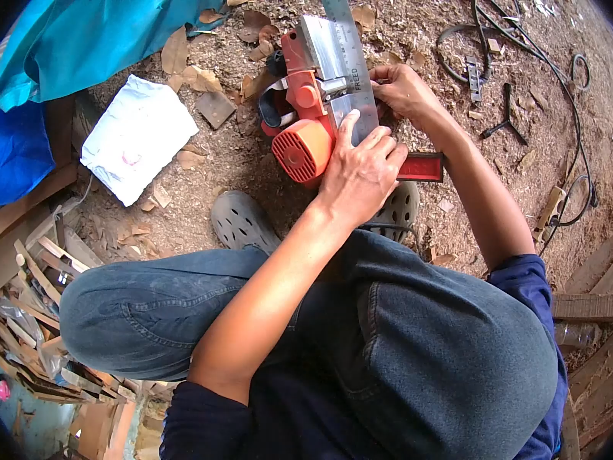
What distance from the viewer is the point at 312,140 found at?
0.267 m

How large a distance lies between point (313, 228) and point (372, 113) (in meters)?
0.181

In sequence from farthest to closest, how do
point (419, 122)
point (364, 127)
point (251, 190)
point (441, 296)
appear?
point (251, 190), point (364, 127), point (419, 122), point (441, 296)

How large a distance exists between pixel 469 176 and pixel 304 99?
0.756 ft

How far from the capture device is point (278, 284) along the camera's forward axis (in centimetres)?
25.3

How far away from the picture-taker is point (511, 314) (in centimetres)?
9.7

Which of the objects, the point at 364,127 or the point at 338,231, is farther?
the point at 364,127

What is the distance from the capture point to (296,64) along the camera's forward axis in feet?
0.782

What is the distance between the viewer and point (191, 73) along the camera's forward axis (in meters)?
0.303

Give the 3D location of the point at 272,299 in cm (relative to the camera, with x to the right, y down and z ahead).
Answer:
(-3.7, 7.6, 24.9)

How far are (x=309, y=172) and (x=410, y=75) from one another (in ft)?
0.658

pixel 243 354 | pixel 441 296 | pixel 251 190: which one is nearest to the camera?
pixel 441 296

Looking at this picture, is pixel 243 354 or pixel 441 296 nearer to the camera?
pixel 441 296

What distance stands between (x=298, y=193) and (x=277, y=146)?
6.67 inches

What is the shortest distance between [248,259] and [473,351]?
367mm

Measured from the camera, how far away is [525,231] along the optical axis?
0.704 feet

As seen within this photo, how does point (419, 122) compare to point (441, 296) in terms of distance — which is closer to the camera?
point (441, 296)

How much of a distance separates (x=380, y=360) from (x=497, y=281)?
0.696 feet

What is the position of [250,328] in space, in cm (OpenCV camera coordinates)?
(-6.2, 10.7, 23.7)

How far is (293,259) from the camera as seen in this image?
26.0cm

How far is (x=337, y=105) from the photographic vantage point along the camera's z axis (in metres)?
0.269

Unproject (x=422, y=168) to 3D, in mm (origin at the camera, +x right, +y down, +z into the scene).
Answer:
(163, -87, 296)

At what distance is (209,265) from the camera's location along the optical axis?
0.345 metres
